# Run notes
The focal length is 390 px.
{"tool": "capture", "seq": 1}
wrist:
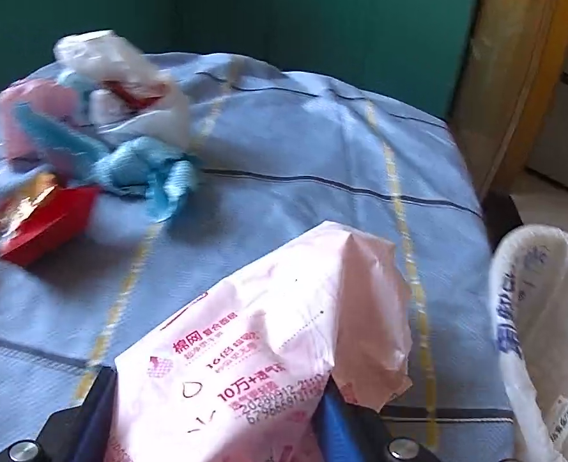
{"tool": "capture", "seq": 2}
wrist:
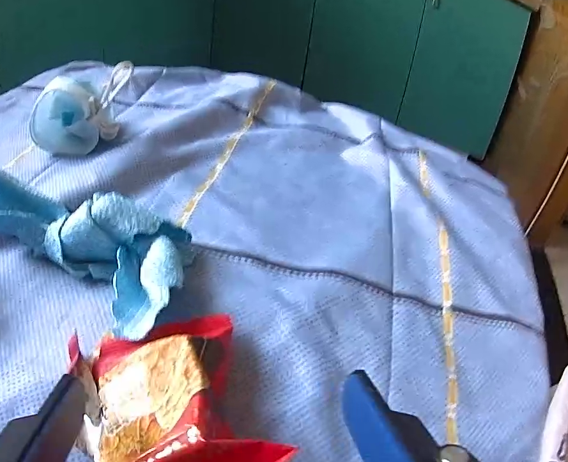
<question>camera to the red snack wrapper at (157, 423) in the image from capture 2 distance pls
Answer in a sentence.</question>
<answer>From where the picture was taken, the red snack wrapper at (157, 423) in the image from capture 2 is about 101mm away.</answer>
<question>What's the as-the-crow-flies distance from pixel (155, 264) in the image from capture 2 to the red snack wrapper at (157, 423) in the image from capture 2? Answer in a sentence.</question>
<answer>From pixel (155, 264) in the image from capture 2 to the red snack wrapper at (157, 423) in the image from capture 2 it is 76mm.</answer>
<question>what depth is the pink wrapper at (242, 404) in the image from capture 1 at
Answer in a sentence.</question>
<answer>The camera is separated from the pink wrapper at (242, 404) in the image from capture 1 by 83mm.</answer>
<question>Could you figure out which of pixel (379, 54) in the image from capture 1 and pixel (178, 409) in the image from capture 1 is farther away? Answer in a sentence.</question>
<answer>From the camera's viewpoint, the farther of pixel (379, 54) in the image from capture 1 and pixel (178, 409) in the image from capture 1 is pixel (379, 54) in the image from capture 1.</answer>
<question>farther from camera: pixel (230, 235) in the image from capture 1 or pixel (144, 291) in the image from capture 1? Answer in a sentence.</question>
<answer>Comparing pixel (230, 235) in the image from capture 1 with pixel (144, 291) in the image from capture 1, the object at greater depth is pixel (230, 235) in the image from capture 1.</answer>
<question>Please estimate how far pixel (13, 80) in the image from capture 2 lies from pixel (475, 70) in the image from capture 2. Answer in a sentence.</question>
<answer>Measured point to point, pixel (13, 80) in the image from capture 2 and pixel (475, 70) in the image from capture 2 are 1558mm apart.</answer>
